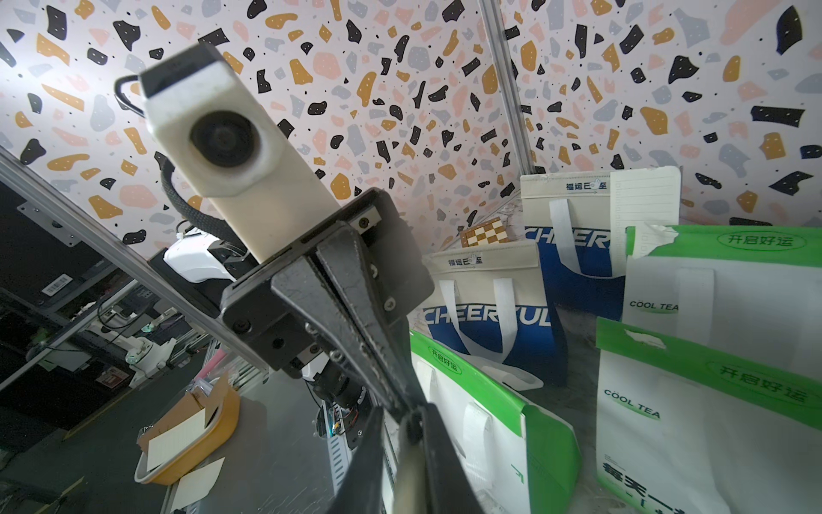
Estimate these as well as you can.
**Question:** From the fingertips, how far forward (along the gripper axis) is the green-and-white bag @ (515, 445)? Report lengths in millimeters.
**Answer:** approximately 97 mm

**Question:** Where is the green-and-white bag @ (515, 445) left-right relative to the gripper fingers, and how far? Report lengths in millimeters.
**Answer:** 96 mm to the right

